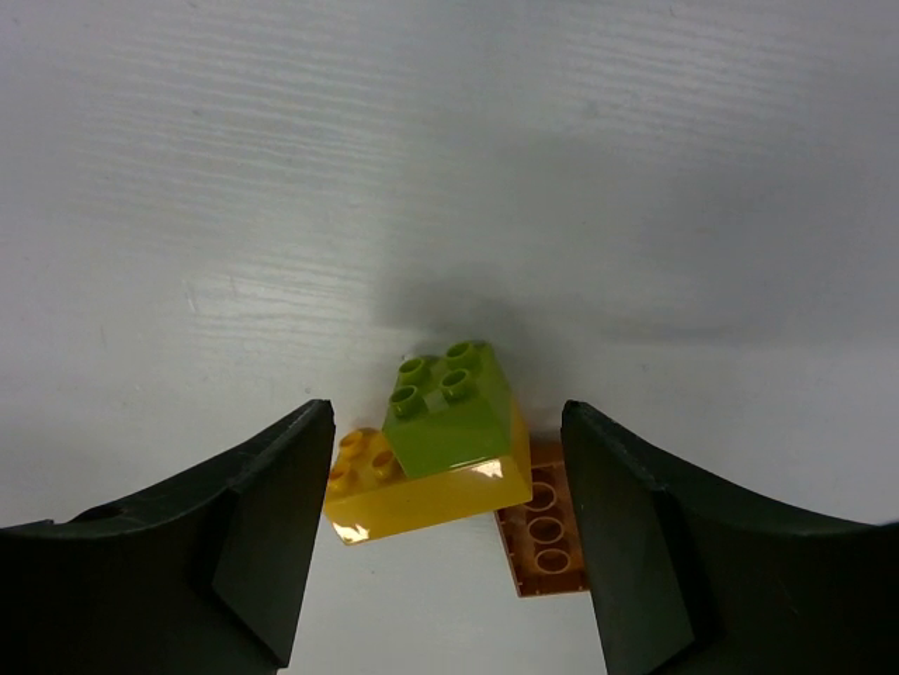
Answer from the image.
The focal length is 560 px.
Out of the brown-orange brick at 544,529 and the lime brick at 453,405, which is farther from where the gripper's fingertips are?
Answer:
The brown-orange brick.
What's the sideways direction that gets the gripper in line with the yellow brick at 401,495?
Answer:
Left.
